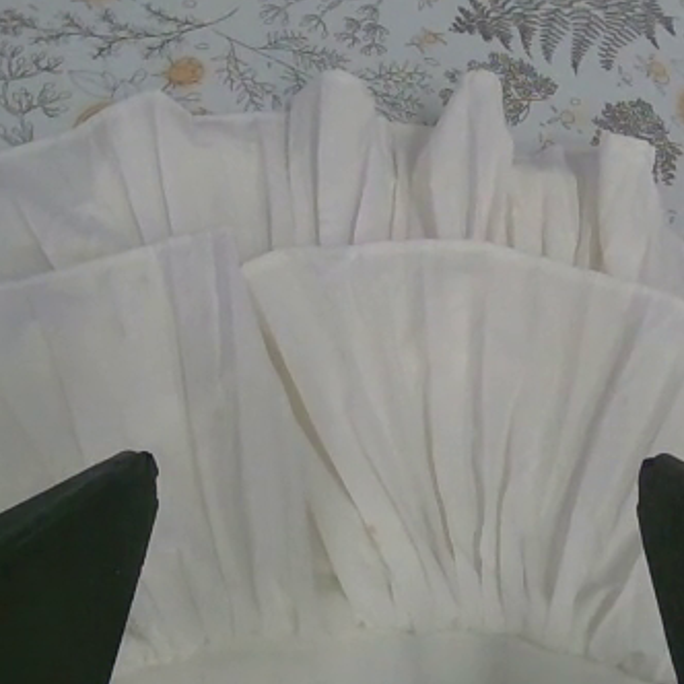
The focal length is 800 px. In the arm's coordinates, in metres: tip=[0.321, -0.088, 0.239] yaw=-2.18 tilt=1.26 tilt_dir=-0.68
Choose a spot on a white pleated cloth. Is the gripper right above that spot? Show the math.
White pleated cloth: pixel (322, 174)
Going straight down, the gripper lands at: (302, 583)
Error right in the image ≈ 0.002 m
Error up in the image ≈ 0.202 m
Image right, in the arm's axes = (cos(yaw), sin(yaw)) = (cos(-2.18), sin(-2.18)) = (-0.572, -0.820)
Image up, in the arm's axes = (-sin(yaw), cos(yaw)) = (0.820, -0.572)
Move = error right × image right + error up × image up = 0.002 × (-0.572, -0.820) + 0.202 × (0.820, -0.572) = (0.164, -0.117) m
Goal = tip + move = (0.321, -0.088) + (0.164, -0.117) = (0.485, -0.205) m
Distance to move = √(0.164² + (-0.117)²) = 0.201 m
Lined up (within 0.02 m)? 0.201 ≥ 0.02, so no
